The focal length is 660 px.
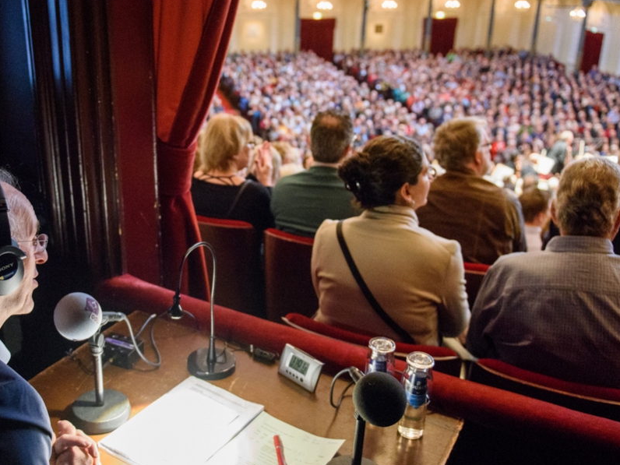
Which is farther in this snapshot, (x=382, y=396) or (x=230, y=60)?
(x=230, y=60)

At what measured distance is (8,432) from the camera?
1.06m

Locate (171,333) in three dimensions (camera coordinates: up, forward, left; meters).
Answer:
(-0.32, 2.06, 0.44)

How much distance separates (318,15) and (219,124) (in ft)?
61.3

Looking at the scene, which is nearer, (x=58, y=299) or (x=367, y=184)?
(x=367, y=184)

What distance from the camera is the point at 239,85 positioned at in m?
13.9

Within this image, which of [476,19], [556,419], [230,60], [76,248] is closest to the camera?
[556,419]

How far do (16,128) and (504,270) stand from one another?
1800mm

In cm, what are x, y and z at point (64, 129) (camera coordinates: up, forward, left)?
(36, 224, 86)

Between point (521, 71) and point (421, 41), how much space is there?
4.95m

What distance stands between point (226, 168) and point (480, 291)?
4.34 feet

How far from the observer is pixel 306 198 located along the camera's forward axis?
2.80 metres

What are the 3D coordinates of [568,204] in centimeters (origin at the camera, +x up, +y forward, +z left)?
(8, 197, -73)

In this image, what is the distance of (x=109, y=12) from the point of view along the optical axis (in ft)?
7.01

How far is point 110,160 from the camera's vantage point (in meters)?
2.31

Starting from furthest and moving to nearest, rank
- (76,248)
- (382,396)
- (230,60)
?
(230,60)
(76,248)
(382,396)

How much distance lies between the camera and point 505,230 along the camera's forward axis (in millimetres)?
2754

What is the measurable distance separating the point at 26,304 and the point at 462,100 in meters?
13.3

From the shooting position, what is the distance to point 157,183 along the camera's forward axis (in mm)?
2529

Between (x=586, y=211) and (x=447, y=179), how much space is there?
914 millimetres

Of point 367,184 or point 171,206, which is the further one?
point 171,206

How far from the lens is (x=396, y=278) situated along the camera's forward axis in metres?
2.03

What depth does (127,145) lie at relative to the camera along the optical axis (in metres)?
2.36
